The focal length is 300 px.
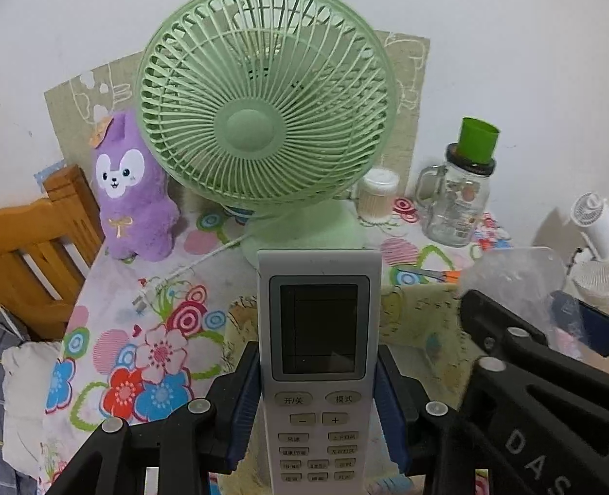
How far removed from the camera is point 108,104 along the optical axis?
1.114ft

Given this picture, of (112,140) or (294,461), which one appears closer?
(294,461)

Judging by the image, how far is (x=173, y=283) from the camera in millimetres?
373

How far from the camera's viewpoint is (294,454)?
10.4 cm

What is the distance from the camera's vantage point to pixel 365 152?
9.41 inches

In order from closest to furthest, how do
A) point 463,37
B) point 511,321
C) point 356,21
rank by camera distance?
point 511,321
point 356,21
point 463,37

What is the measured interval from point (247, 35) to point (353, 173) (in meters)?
0.150

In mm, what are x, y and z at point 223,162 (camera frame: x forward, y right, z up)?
(224, -64, 67)

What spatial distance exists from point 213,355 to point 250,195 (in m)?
0.172

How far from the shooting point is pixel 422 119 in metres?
0.423

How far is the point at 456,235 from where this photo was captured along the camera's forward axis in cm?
39.2

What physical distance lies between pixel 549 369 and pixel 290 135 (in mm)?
201

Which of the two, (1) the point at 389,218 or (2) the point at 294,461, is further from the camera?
(1) the point at 389,218

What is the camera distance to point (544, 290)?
0.121m

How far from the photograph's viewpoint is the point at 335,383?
102 millimetres

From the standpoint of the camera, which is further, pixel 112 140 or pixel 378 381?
pixel 112 140

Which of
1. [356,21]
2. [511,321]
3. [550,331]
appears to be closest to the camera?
[511,321]

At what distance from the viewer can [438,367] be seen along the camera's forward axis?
24.3 cm

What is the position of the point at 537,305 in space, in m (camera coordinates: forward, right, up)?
(0.118, 0.121, -0.028)

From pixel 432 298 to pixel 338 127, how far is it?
6.35 inches

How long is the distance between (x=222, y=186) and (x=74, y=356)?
11.73 inches

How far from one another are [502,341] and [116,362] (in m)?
0.368

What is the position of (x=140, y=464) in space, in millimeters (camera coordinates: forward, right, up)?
(59, -48, -60)
